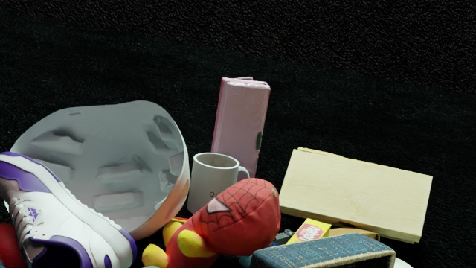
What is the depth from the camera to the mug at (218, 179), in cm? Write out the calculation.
Edges: (190, 177), (250, 177)
True size across the view ≈ 11.0 cm
Size in the image = 250 - 190 = 60 px
Focal length ≈ 680 px
Depth = focal length × true size / size in the image = 680 × 11.0 / 60 = 124.7 cm
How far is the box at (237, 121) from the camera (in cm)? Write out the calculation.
Edges: (266, 82), (250, 176)
True size across the view ≈ 18.2 cm
Size in the image = √((266 - 250)² + (176 - 82)²) = 95 px
Depth = focal length × true size / size in the image = 680 × 18.2 / 95 = 130.3 cm
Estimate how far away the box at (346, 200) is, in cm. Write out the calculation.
Edges: (283, 178), (426, 211)
True size across the view ≈ 26.2 cm
Size in the image = √((426 - 283)² + (211 - 178)²) = 147 px
Depth = focal length × true size / size in the image = 680 × 26.2 / 147 = 121.2 cm
